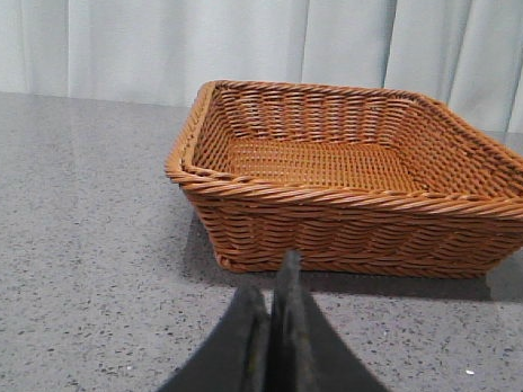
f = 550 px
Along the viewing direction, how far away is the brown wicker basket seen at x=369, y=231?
311 mm

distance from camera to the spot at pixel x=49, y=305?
294 mm

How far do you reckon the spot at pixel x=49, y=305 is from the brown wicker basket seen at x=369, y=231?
176 mm

